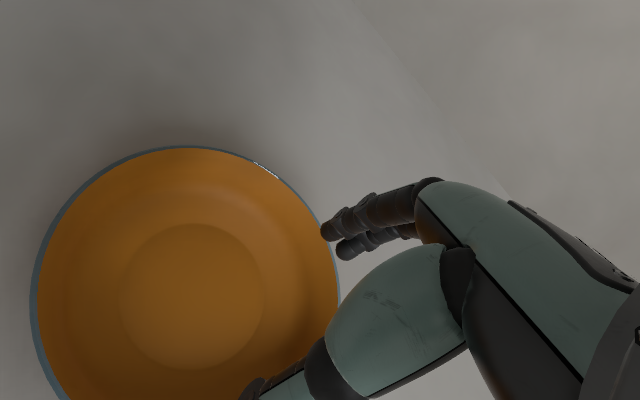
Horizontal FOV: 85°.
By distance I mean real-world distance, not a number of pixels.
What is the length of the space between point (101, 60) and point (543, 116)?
3.212 ft

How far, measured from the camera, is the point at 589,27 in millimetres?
762

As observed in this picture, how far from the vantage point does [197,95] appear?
328 millimetres

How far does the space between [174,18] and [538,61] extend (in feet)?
2.762

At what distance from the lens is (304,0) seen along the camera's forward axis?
1.690 ft

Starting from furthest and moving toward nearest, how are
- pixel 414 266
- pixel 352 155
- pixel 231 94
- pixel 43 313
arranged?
pixel 352 155, pixel 231 94, pixel 43 313, pixel 414 266

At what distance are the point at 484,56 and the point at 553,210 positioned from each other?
0.502 meters

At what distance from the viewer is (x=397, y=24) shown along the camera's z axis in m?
0.929

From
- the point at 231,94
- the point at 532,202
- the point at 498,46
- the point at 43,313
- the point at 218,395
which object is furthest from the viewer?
the point at 532,202

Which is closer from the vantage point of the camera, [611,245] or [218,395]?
[218,395]

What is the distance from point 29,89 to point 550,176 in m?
1.123

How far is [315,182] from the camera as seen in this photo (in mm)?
377

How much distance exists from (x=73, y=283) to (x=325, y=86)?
0.359m

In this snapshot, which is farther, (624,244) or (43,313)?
(624,244)

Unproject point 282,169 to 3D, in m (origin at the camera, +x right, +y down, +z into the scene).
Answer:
(-0.038, -0.031, 0.356)

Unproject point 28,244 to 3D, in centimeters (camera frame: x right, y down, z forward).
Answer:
(-17.4, 2.7, 20.9)

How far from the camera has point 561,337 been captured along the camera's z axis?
5.1 cm

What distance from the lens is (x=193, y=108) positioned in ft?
1.048

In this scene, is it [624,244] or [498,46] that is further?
[624,244]

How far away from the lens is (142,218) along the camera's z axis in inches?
9.52

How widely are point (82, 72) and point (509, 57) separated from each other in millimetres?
912

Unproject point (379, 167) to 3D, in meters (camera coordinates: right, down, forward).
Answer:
(0.078, -0.043, 0.461)

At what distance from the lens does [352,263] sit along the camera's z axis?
36.2 cm
